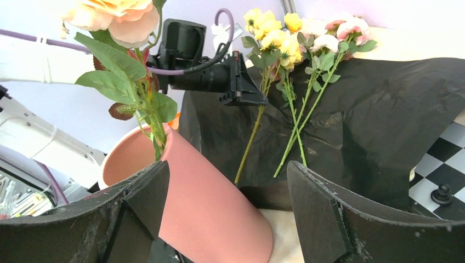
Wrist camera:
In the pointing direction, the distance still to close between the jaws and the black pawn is 5 cm.
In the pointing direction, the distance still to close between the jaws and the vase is 1 cm.
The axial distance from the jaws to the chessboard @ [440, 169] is 9 cm.
